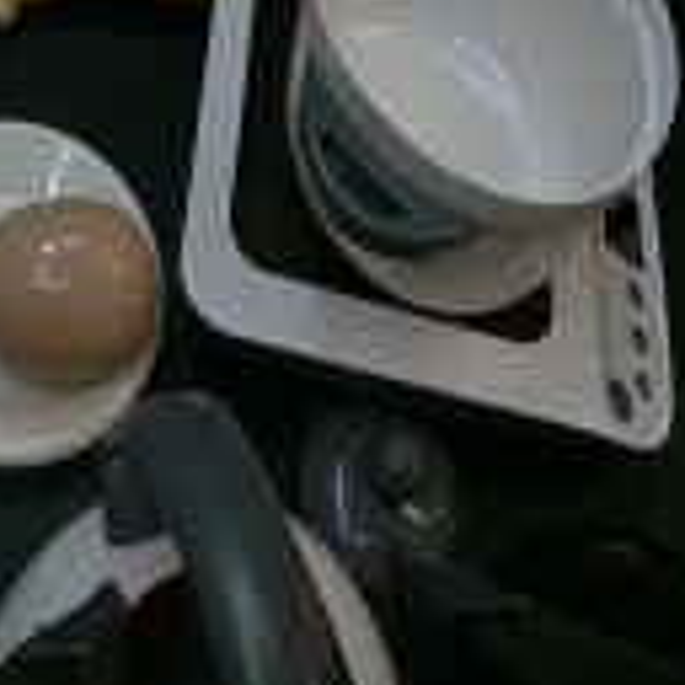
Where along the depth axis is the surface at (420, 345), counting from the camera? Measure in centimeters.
roughly 33.2 cm
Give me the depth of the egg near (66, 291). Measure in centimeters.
roughly 27.9 cm
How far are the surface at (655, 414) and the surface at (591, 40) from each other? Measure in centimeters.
roughly 11.4 cm
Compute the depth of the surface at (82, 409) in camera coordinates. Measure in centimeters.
roughly 29.8 cm
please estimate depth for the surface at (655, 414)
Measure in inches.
roughly 14.1 in
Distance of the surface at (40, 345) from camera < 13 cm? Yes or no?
no
